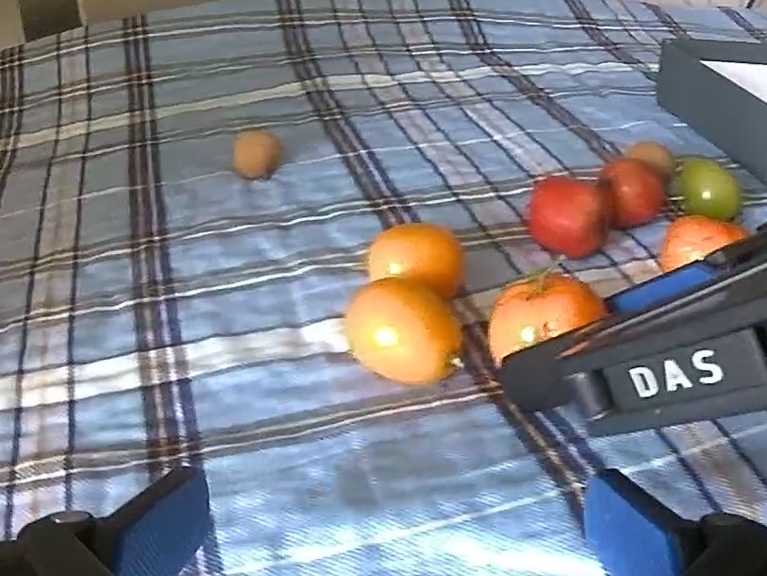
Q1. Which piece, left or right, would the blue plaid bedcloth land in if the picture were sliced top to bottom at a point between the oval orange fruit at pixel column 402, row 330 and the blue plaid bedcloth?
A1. left

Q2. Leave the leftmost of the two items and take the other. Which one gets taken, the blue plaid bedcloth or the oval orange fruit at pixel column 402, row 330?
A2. the oval orange fruit

